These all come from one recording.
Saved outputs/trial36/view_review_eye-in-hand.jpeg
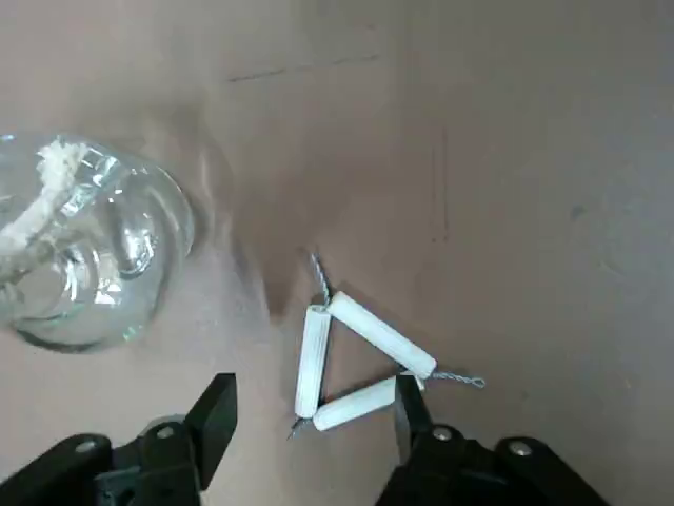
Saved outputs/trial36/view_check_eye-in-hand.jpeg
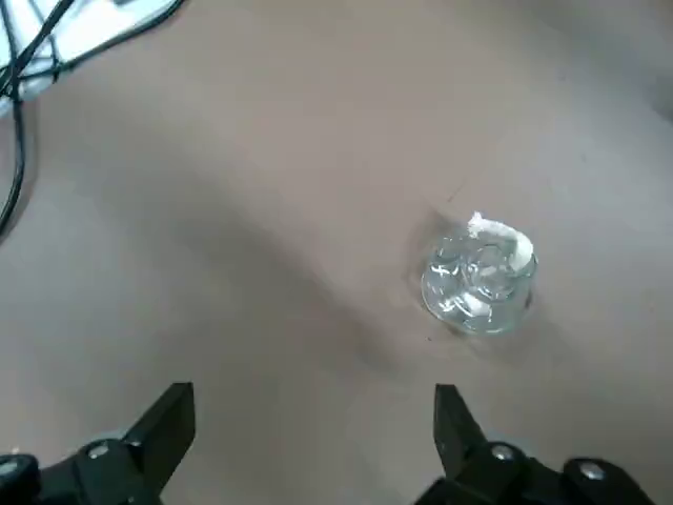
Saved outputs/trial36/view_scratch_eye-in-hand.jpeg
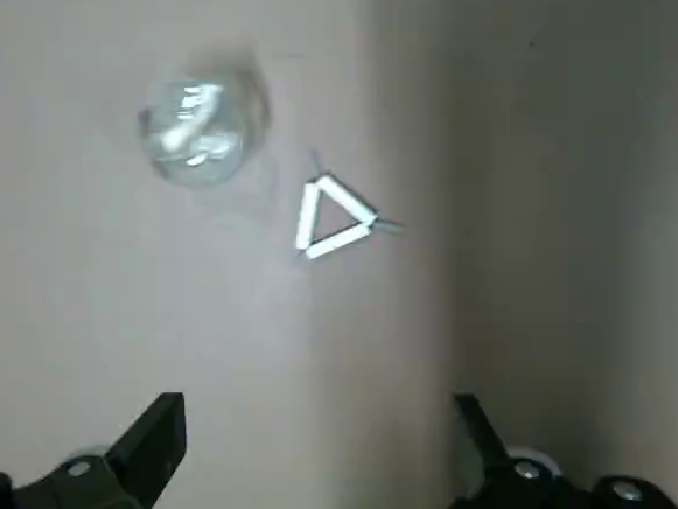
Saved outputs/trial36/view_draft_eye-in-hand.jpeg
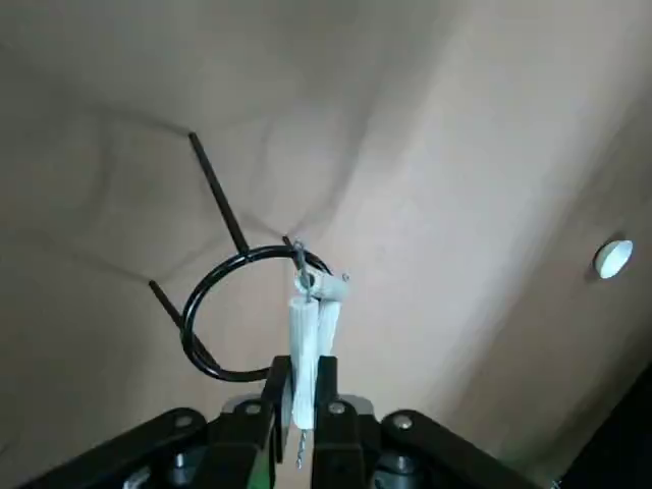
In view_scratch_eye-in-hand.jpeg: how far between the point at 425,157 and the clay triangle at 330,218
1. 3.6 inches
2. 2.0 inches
1
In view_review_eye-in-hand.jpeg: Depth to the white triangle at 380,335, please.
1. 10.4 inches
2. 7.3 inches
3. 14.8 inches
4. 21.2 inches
2
